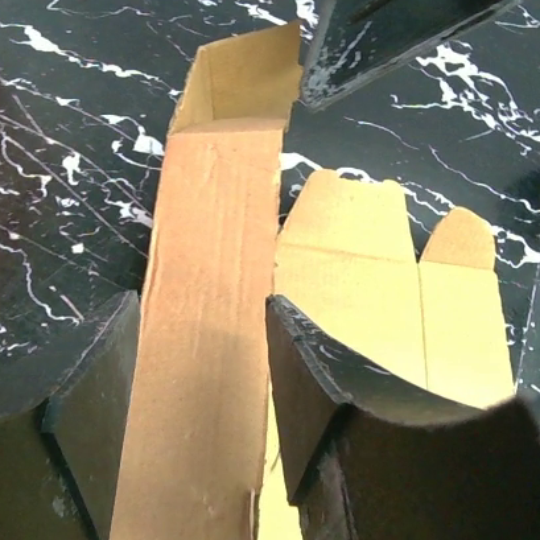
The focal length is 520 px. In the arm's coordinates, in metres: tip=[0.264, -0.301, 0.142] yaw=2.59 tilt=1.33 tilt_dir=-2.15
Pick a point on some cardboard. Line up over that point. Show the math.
Cardboard: at (192, 468)
Going straight down, the gripper lands at: (190, 339)
Error right in the image: about 0.001 m
Error up in the image: about -0.042 m
Image right, in the arm's axes = (cos(yaw), sin(yaw)) = (cos(2.59), sin(2.59)) = (-0.852, 0.524)
Image up, in the arm's axes = (-sin(yaw), cos(yaw)) = (-0.524, -0.852)
Move = error right * image right + error up * image up = 0.001 * (-0.852, 0.524) + (-0.042) * (-0.524, -0.852) = (0.021, 0.036) m
Target = tip + move = (0.264, -0.301) + (0.021, 0.036) = (0.285, -0.265) m
Distance to move = sqrt(0.021^2 + 0.036^2) = 0.042 m
Already lined up (within 0.02 m)? 0.042 >= 0.02, so no
